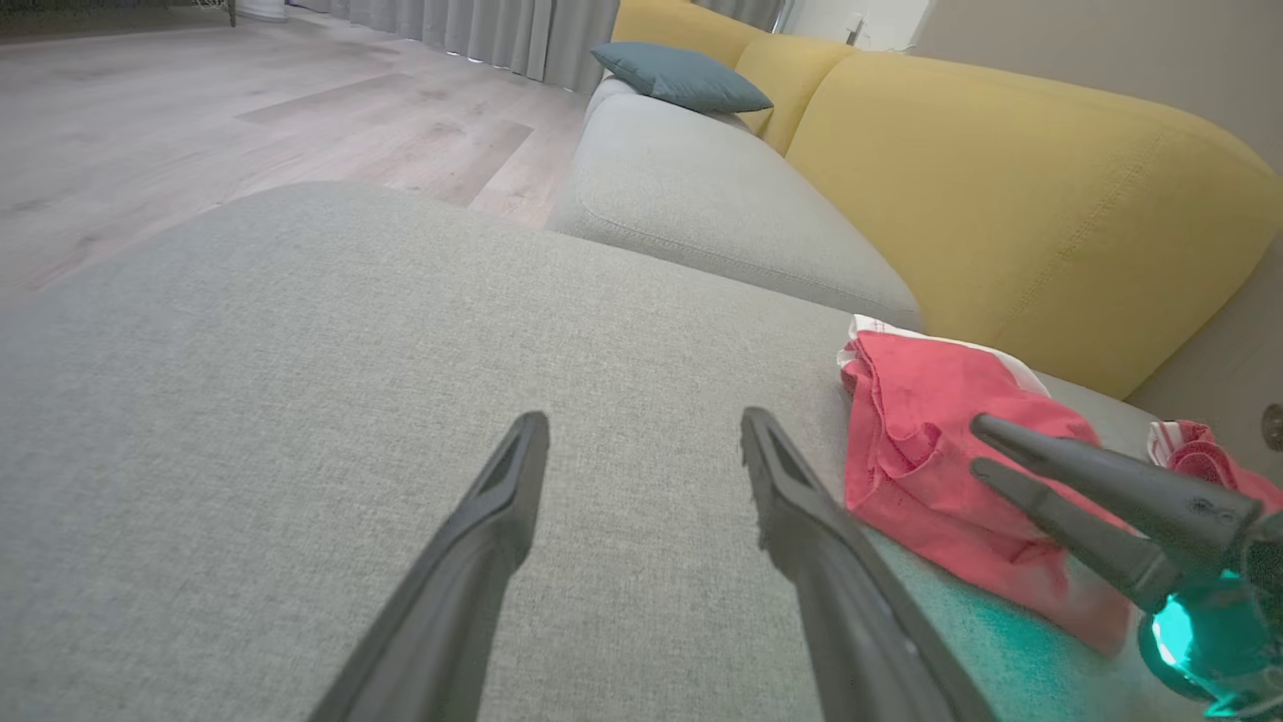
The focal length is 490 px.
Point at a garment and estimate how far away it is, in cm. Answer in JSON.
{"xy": [924, 382], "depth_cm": 26.6}
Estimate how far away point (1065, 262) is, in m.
0.595
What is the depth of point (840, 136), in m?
1.212
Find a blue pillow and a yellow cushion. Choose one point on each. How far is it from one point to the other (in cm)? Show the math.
Blue pillow: pixel (679, 76), depth ~ 151.3 cm
Yellow cushion: pixel (1062, 207), depth ~ 59.1 cm
Gap across the image ~ 84.2 cm
Depth gap = 151.3 - 59.1 = 92.2 cm
Distance = sqrt(gap across the image**2 + depth gap**2) = sqrt(84.2**2 + 92.2**2) = 124.9 cm
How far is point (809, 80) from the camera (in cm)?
150.7
